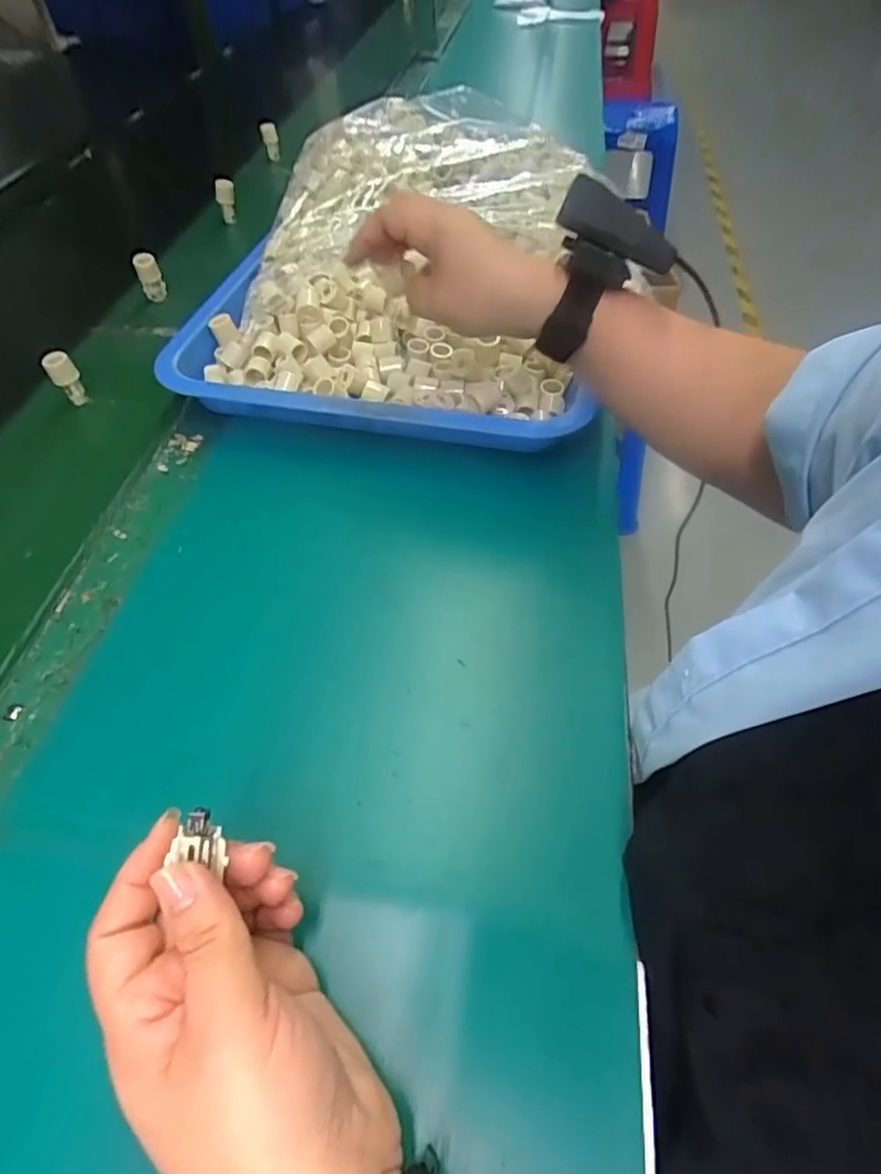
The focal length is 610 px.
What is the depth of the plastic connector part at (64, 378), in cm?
51.4
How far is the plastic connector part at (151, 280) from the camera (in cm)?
62.6
